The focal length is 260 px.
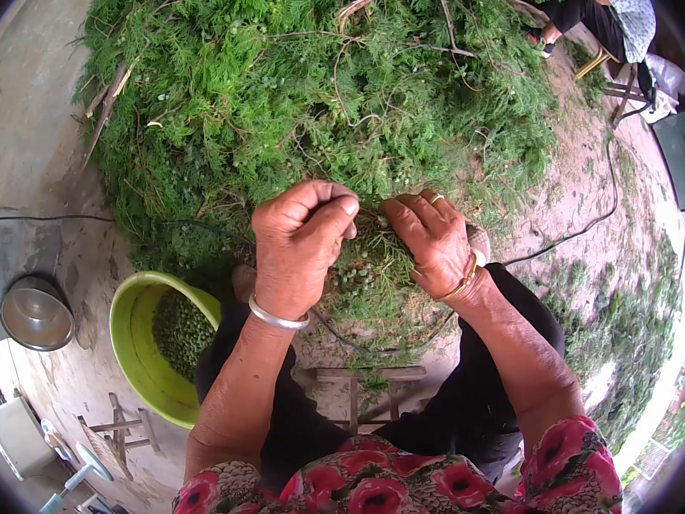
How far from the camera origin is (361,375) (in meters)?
0.688

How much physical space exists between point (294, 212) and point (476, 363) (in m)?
0.350

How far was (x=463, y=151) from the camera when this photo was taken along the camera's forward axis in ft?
2.056

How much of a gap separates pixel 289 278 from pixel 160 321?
76.9cm

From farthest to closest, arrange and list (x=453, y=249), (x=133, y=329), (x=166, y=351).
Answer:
(x=166, y=351)
(x=133, y=329)
(x=453, y=249)

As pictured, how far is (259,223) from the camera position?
189mm

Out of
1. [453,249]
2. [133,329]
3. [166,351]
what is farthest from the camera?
[166,351]

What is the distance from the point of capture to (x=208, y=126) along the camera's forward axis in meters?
0.406

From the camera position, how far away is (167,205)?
553 millimetres

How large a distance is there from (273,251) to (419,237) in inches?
4.79

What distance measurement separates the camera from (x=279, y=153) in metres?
0.630

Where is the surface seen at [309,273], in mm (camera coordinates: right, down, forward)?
(-24, 12, 189)

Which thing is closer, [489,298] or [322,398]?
[489,298]

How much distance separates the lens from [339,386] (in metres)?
0.720

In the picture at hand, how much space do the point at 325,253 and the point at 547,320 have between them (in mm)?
299

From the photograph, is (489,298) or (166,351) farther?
(166,351)

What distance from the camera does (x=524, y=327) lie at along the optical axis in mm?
228

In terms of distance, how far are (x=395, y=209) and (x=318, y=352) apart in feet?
1.918

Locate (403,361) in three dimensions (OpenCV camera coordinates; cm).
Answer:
(17.6, 30.1, 70.4)

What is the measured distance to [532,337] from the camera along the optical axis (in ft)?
0.728

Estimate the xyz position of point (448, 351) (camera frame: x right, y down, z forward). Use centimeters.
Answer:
(31.7, 28.4, 70.5)

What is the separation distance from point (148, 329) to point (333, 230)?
82.5cm
